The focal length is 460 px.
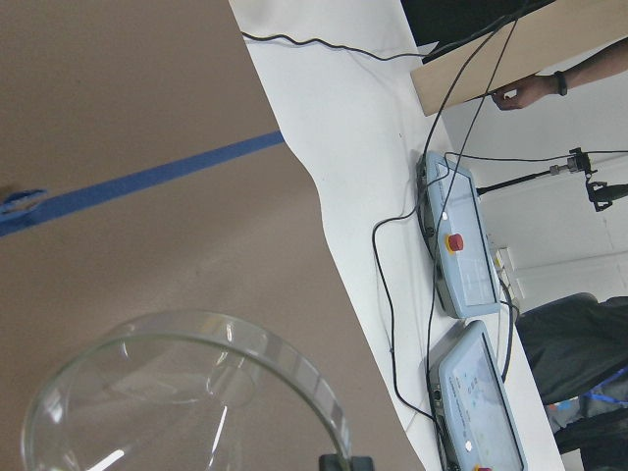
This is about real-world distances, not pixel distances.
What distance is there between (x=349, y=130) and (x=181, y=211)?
1.421 ft

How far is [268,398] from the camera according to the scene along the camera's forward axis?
275 millimetres

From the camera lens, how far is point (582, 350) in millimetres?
1355

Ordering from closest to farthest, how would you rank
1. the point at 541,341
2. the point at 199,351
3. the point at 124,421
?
the point at 124,421
the point at 199,351
the point at 541,341

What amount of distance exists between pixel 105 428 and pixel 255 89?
25.0 cm

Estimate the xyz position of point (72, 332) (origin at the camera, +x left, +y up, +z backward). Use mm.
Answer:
(112, -44, -211)

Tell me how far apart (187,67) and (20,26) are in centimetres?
10.0

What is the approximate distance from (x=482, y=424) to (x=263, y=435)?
22.23 inches

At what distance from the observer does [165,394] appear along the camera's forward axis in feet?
0.754

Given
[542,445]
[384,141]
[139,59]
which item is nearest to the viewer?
[139,59]

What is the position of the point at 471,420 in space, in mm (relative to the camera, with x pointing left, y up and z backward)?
(-239, -278, -692)

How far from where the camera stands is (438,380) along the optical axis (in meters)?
0.659

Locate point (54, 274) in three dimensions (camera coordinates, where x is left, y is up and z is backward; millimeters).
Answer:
(120, -17, -210)

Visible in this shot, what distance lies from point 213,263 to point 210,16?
182mm

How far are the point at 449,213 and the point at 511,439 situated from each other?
41.3 cm

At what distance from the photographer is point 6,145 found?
0.678ft

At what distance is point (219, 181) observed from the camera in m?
0.300

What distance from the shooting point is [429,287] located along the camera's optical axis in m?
0.745

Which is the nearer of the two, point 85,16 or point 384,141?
point 85,16

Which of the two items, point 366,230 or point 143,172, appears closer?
point 143,172

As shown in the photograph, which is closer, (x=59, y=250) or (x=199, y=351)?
(x=59, y=250)

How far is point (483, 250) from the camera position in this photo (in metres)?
0.900

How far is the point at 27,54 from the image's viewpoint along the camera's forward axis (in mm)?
223
